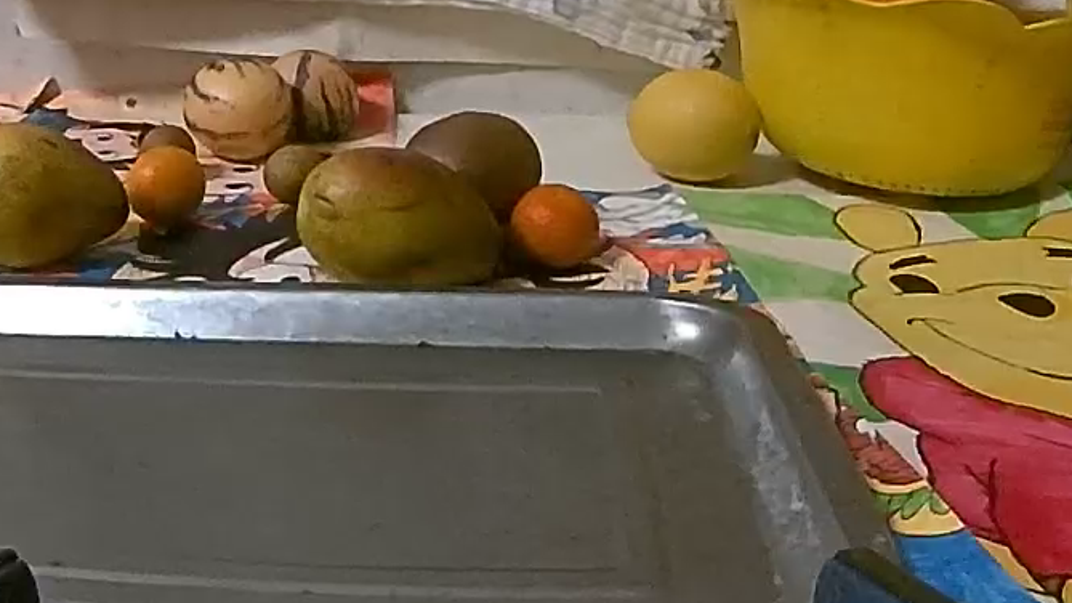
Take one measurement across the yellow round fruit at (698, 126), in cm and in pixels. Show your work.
Real span: about 6.3 cm
Edges: (628, 121), (759, 131)
Span in the image = sqrt((759 - 628)^2 + (131 - 121)^2) = 131 px
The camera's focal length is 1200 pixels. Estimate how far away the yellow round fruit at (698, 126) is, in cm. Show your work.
Depth = focal length * real span / span in the image = 1200 * 6.3 / 131 = 57.7 cm
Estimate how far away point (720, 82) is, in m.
0.552
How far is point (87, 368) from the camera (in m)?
0.364
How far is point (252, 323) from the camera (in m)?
0.386
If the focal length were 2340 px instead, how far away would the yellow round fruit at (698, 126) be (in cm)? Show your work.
Depth = focal length * real span / span in the image = 2340 * 6.3 / 131 = 112.5 cm
